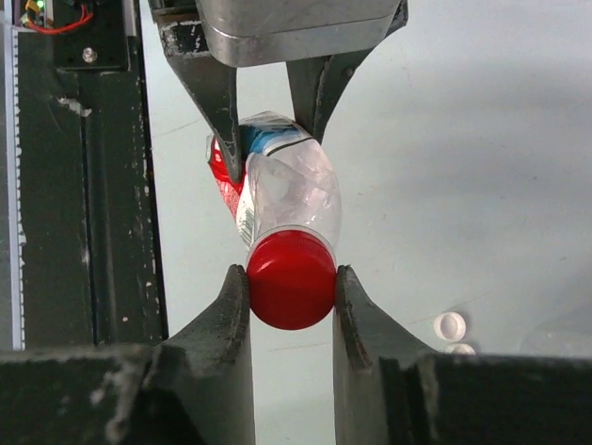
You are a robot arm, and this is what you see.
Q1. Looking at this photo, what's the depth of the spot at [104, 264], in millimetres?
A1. About 391 millimetres.

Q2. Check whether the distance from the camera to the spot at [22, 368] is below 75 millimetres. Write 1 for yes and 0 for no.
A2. 1

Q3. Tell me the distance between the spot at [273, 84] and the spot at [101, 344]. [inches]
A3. About 13 inches.

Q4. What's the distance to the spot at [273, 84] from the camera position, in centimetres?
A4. About 46 centimetres.

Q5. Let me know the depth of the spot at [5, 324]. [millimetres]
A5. About 366 millimetres.

